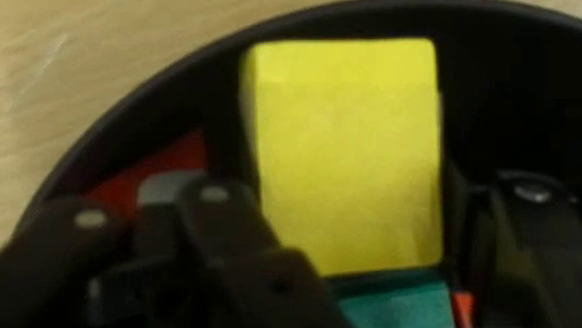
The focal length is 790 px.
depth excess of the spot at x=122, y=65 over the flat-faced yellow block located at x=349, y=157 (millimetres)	56
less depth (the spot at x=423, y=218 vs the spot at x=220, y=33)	spot at x=423, y=218
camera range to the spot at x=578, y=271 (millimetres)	104
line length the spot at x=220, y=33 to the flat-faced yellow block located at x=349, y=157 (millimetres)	71
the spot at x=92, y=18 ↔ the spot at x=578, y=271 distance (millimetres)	141
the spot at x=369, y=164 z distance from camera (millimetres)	150
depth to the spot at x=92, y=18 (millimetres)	202
